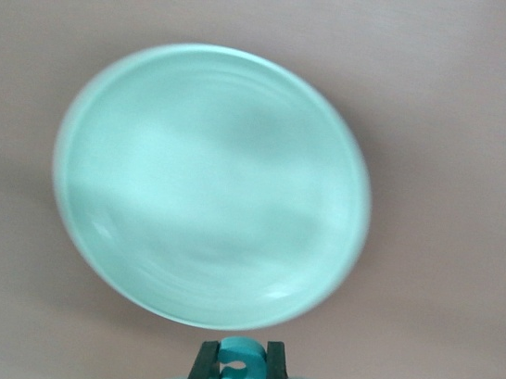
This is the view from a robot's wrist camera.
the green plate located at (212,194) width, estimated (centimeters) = 21.4
